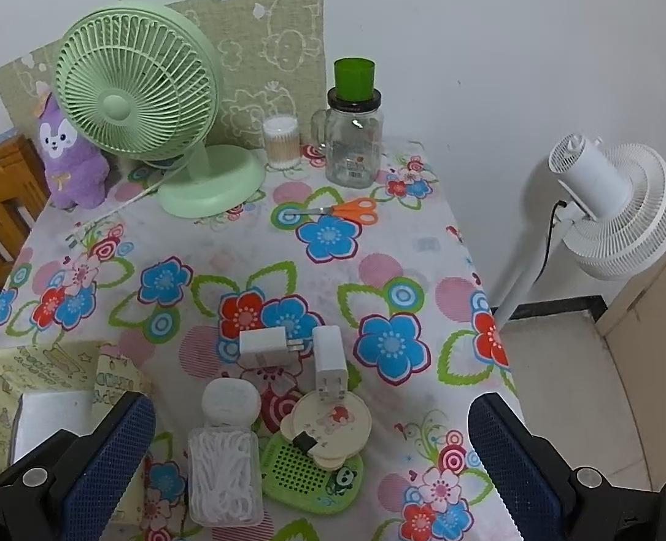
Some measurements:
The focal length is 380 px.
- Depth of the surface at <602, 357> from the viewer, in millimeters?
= 1137
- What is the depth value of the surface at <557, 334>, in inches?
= 47.6
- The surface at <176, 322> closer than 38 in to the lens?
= Yes.
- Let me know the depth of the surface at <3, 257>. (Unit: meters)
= 0.686
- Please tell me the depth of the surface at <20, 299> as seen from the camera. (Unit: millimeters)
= 429
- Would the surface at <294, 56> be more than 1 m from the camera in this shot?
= No.
